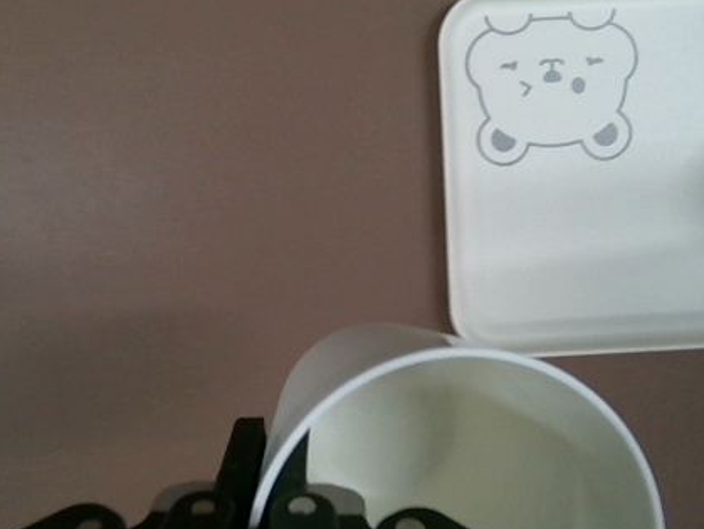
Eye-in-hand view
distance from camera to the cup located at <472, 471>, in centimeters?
19.8
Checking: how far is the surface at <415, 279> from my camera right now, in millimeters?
406
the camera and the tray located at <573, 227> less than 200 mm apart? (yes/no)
no
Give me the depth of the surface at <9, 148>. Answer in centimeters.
38.8
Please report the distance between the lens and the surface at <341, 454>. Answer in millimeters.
201
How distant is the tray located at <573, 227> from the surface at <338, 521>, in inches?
12.8
